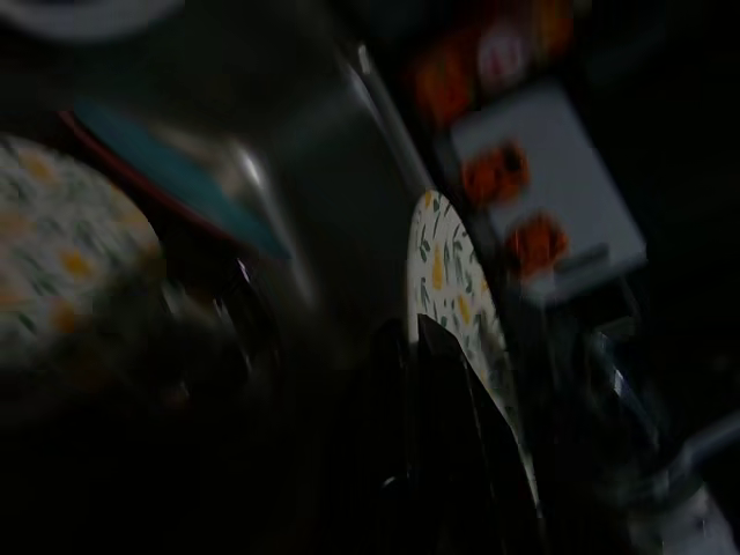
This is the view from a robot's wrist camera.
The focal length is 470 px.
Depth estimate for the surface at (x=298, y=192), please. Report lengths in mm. Maybe 555mm.
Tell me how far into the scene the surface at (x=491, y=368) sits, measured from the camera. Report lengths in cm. The surface at (x=491, y=368) sits about 21.9cm away.
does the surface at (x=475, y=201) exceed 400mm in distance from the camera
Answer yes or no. Yes
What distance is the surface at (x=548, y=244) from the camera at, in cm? About 59.6cm.
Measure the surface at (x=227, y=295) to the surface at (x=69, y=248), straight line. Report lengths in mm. Just about 138mm.
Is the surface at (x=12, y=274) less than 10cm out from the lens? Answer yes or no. No
